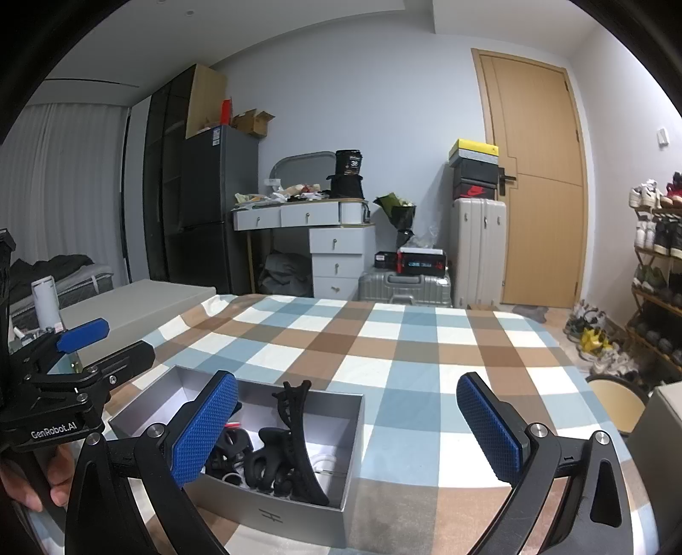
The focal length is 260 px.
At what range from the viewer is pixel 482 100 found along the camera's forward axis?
1.38 meters

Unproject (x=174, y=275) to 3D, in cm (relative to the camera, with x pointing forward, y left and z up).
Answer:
(208.2, 164.0, 20.5)

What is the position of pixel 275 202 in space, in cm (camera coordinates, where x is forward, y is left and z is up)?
(160.5, 47.9, 61.9)

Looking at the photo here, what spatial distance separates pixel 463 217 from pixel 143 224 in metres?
2.94

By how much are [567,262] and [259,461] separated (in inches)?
90.50

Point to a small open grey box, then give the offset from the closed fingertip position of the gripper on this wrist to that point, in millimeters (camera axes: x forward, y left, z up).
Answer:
(294, 515), offset (-33, 28, -73)

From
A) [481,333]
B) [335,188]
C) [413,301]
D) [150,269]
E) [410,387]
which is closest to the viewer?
[410,387]

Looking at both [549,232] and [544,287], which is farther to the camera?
[544,287]

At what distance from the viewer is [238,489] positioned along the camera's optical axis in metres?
0.10

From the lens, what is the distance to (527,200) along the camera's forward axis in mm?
1526

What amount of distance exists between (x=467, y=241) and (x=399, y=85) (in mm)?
1374

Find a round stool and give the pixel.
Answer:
[618, 404]

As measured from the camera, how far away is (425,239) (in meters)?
1.52

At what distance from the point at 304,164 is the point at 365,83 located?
0.85 metres

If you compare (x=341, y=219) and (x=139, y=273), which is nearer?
(x=341, y=219)

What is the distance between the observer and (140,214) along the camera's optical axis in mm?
2066

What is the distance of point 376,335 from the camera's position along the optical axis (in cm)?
42.0

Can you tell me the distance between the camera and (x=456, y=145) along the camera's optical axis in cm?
129.0

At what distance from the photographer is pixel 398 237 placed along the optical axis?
1759mm
